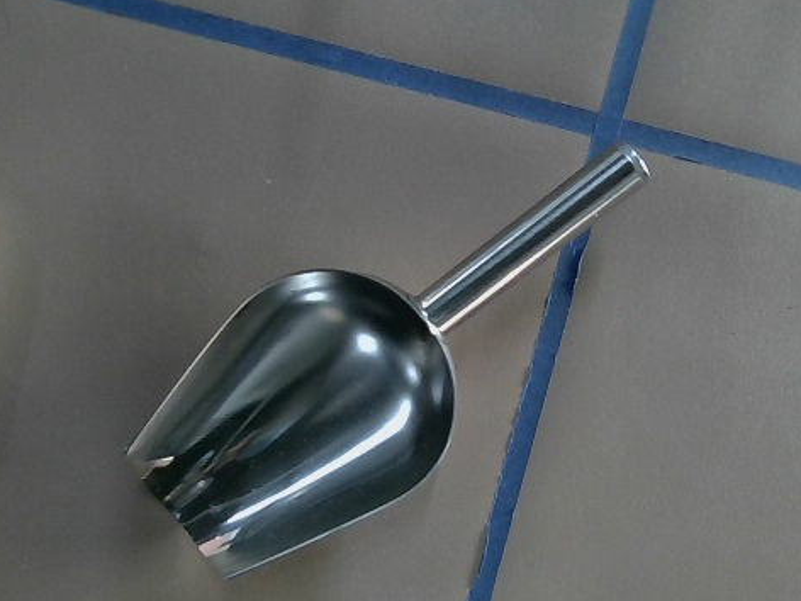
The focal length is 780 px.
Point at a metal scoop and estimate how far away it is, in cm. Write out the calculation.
Position in the image: (311, 413)
Opposite edges: (168, 507), (647, 171)
Size in pixels = √((647 - 168)² + (507 - 171)²) = 585 px
Actual size ≈ 24.0 cm
Depth = focal length × actual size / size in pixels = 780 × 24.0 / 585 = 32.0 cm
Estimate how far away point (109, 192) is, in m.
0.34
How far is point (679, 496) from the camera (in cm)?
34.6
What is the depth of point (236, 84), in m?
0.33
